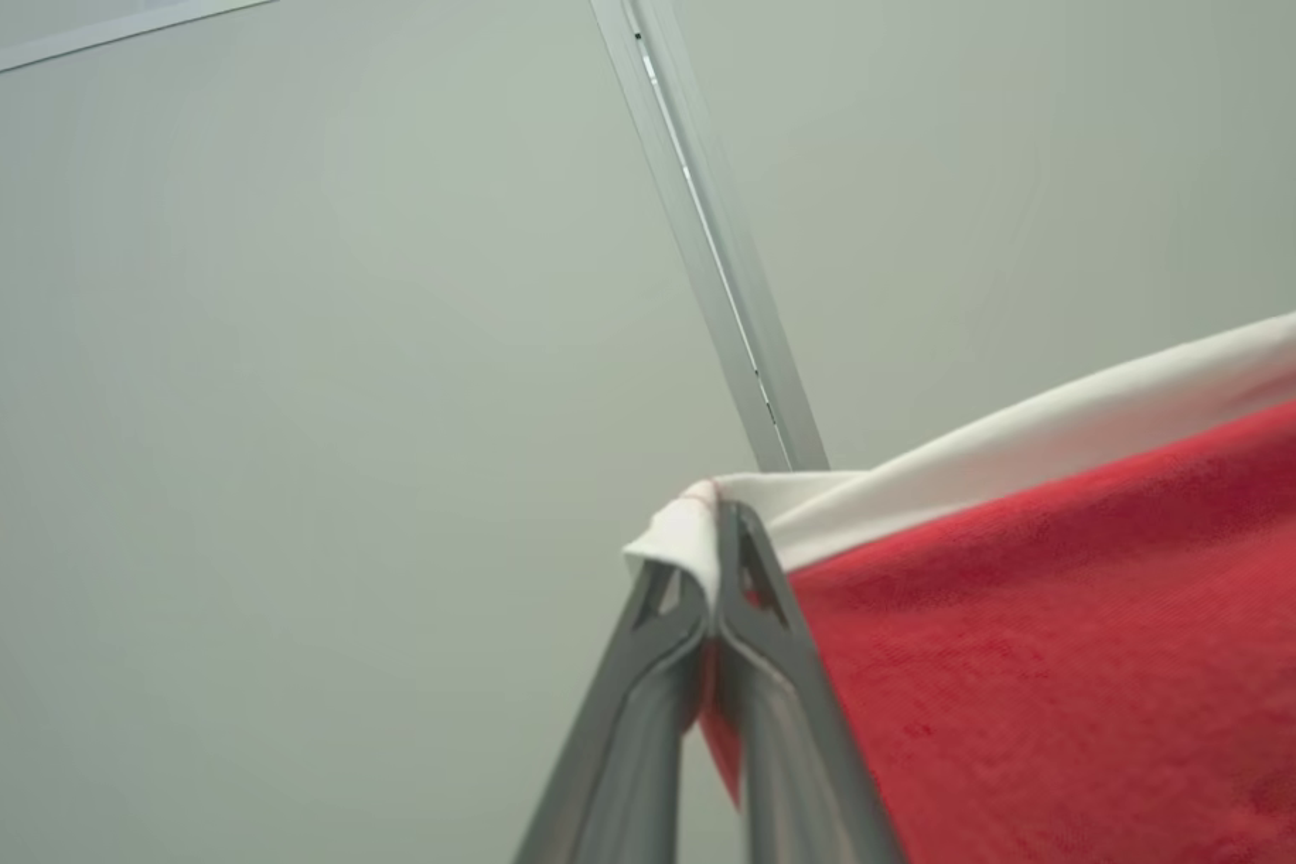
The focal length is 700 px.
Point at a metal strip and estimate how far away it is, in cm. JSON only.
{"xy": [647, 51], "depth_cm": 60.6}
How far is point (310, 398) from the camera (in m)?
0.544
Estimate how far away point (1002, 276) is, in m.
0.718
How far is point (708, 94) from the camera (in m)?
0.623
